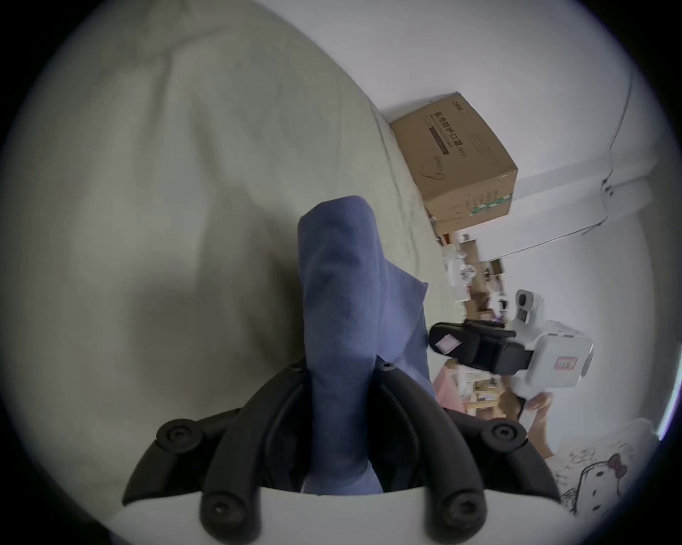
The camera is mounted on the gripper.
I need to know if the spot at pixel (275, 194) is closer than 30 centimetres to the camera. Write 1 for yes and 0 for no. 1
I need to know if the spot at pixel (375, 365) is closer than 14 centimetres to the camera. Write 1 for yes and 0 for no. 1
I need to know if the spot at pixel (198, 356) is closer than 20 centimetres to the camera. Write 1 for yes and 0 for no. 1
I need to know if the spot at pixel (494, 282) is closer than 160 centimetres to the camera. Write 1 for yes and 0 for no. 0
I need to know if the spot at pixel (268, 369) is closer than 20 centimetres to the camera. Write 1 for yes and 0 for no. 1
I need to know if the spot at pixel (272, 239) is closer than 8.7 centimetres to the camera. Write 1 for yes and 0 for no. 0
